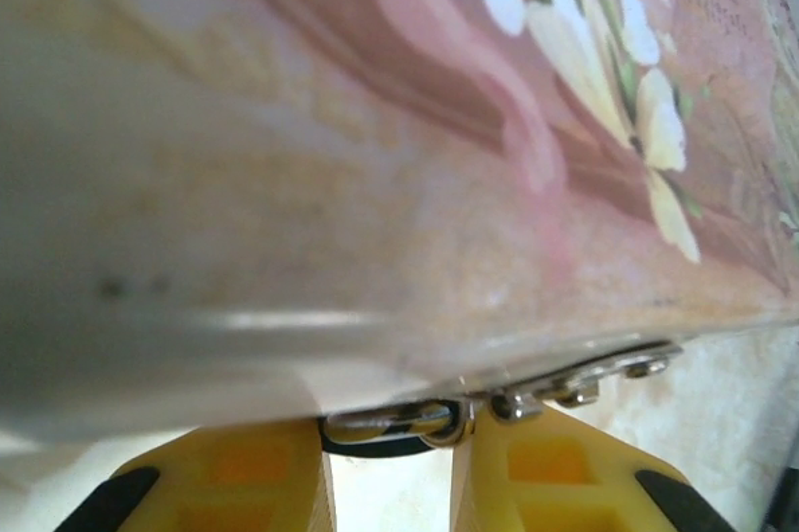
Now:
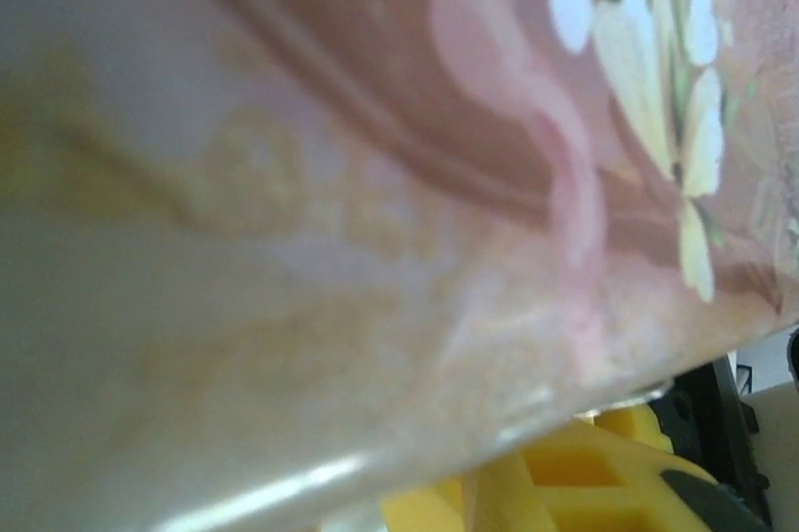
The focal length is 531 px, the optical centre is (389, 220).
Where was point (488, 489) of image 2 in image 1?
on the gripper
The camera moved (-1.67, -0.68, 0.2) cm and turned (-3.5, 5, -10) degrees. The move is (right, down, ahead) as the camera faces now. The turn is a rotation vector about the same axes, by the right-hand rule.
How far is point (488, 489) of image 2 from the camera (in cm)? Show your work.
In image 1: it moves with the camera, so can't triangulate
Depth ≈ 6.3 cm
